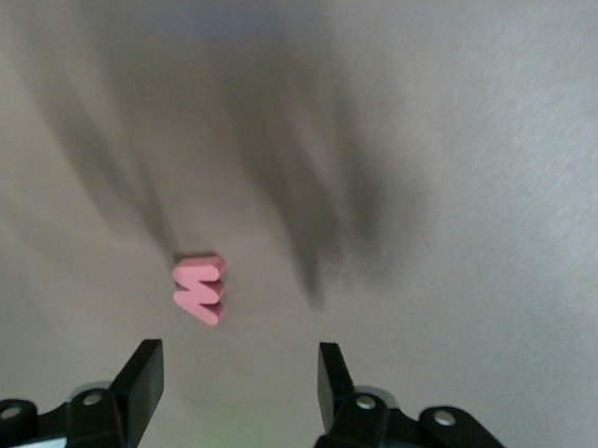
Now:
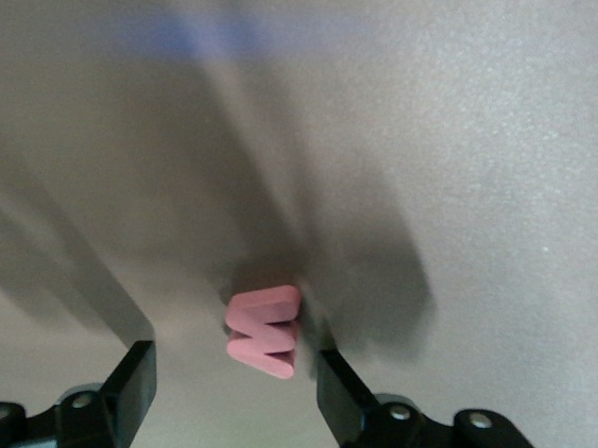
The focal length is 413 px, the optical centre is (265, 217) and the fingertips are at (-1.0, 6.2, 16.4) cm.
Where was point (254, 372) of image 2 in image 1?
[190, 316]
